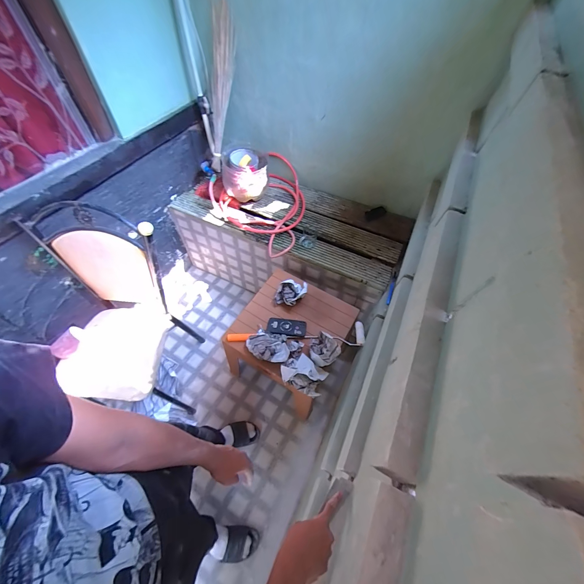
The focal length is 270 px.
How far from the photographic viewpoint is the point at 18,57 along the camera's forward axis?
73.4cm

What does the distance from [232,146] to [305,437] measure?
1604 millimetres

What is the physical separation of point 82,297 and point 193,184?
81.8cm

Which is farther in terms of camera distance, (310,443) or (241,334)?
(310,443)

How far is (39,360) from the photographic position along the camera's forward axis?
0.309 m

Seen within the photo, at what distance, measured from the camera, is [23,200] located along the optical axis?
84.8cm

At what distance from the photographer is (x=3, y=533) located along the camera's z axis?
0.205m

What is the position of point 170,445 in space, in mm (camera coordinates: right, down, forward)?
(-208, 262, 459)

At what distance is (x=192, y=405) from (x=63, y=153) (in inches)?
48.53

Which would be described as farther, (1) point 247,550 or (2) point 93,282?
(1) point 247,550

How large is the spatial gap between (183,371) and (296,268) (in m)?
0.857

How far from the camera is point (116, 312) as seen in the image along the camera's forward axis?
44.57 inches

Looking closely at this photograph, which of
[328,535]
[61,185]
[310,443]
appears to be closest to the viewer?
[328,535]

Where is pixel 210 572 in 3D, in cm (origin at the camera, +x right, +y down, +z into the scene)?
(-33.6, 115.3, 110.2)

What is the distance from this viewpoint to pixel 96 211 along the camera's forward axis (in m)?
0.808

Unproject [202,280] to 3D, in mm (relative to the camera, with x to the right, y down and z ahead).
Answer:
(-627, -81, 1874)

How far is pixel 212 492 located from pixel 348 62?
6.411ft

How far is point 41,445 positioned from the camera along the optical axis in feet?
0.907

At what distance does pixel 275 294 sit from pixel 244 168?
0.683 m

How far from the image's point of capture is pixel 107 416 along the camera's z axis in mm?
361

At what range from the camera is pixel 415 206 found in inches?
55.24

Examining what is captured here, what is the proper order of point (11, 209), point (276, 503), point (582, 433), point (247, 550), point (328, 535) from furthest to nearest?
point (276, 503)
point (247, 550)
point (11, 209)
point (328, 535)
point (582, 433)

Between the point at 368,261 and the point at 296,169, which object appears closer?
the point at 368,261
